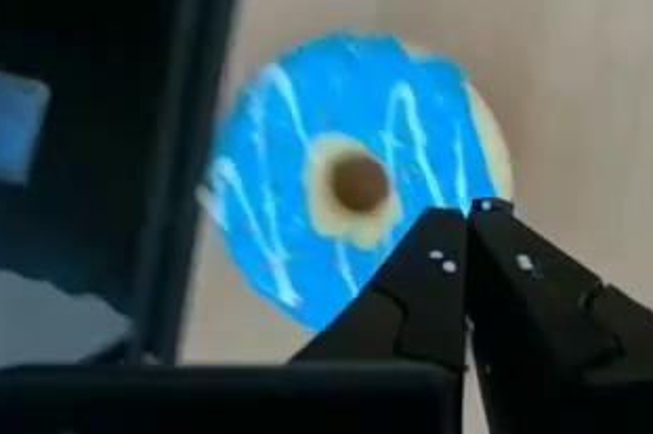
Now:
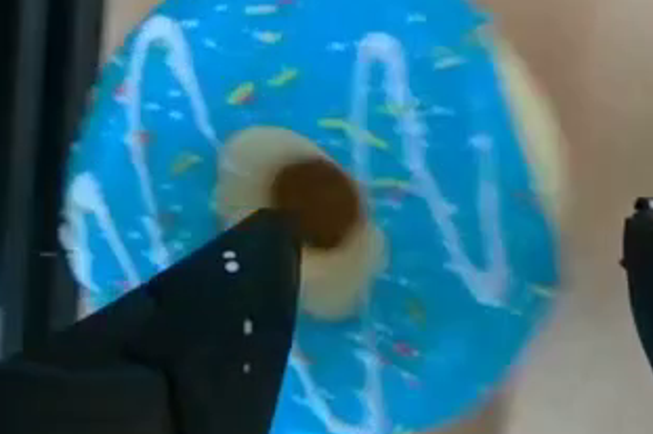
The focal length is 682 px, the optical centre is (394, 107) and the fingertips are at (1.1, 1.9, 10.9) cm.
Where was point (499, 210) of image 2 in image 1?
[465, 186]
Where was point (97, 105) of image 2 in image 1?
[235, 117]
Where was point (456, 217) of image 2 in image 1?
[442, 188]
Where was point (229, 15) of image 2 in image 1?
[319, 68]
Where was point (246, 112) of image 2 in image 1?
[325, 124]
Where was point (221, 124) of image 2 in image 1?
[310, 131]
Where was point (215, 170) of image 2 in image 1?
[304, 158]
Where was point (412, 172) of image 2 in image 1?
[419, 163]
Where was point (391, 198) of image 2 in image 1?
[406, 177]
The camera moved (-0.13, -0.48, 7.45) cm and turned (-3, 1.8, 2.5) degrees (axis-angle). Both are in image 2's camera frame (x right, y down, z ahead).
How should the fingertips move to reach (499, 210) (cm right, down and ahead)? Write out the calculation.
In image 1: (465, 186)
Lens distortion: small
Without the rotation = (465, 186) rotated by (3, -1.8, -2.5) degrees = (446, 147)
Shift in y = 147 - 210 = -63 px
Pixels from centre = 147 - 107 = 40 px
Depth = (focal length × move down - pixels from centre × move ahead) / shift = (682 × (-0.48) - 40 × 7.45) / (-63) = (-327.36 - 298) / (-63) = -625.36 / (-63) = 9.9 cm
Right of the camera = (x - centre x) × depth / focal length = (499 - 394) × 9.9 / 682 = 1.5 cm
Down from the camera = (y - centre y) × depth / focal length = (210 - 107) × 9.9 / 682 = 1.5 cm
From the fingertips = (right, down, depth) - fingertips = (1.5, 1.5, 9.9) - (1.1, 1.9, 10.9) = (0.4, -0.4, -1.0) cm
If I closed now, would that point be between the fingertips? yes
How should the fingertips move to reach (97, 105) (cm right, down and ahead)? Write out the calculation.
In image 1: (235, 117)
Lens distortion: small
Without the rotation = (235, 117) rotated by (3, -1.8, -2.5) degrees = (212, 89)
Shift in x = 212 - 97 = 115 px
Pixels from centre = 212 - 394 = -182 px
Depth = (focal length × move right - pixels from centre × move ahead) / shift = (682 × (-0.13) - (-182) × 7.45) / 115 = (-88.66 - (-1355.9)) / 115 = 1267.24 / 115 = 11.0 cm
Right of the camera = (x - centre x) × depth / focal length = (97 - 394) × 11.0 / 682 = -4.8 cm
Down from the camera = (y - centre y) × depth / focal length = (105 - 107) × 11.0 / 682 = 0.0 cm
From the fingertips = (right, down, depth) - fingertips = (-4.8, 0.0, 11.0) - (1.1, 1.9, 10.9) = (-5.9, -1.9, 0.1) cm
If I closed now, would that point be between the fingertips? no
